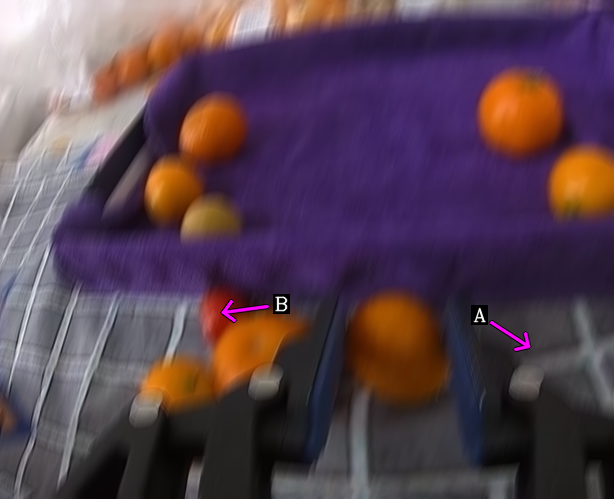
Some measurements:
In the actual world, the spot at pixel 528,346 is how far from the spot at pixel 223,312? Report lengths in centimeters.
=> 11.2
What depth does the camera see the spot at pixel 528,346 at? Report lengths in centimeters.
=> 12.4
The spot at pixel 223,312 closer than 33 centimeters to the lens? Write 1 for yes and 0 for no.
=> 1
